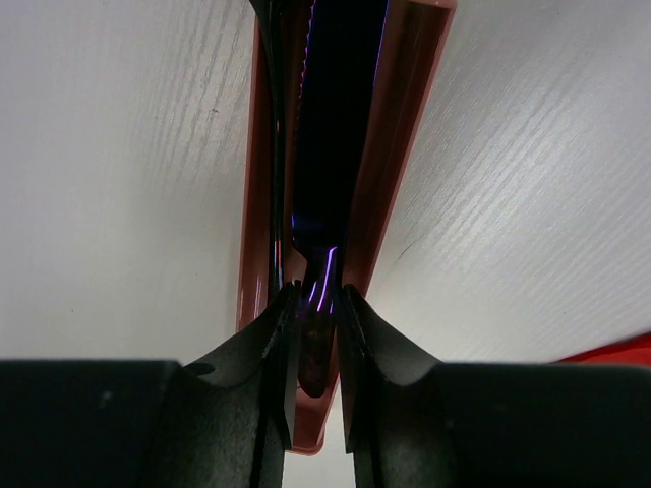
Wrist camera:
> Hey, is the narrow brown-red holder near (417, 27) within 50 mm of your fingertips right now? True or false?
False
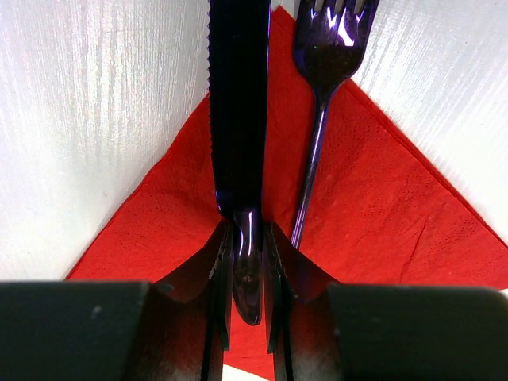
> Hey, is the red napkin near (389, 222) within 100 mm of your fingertips right now? True or false?
True
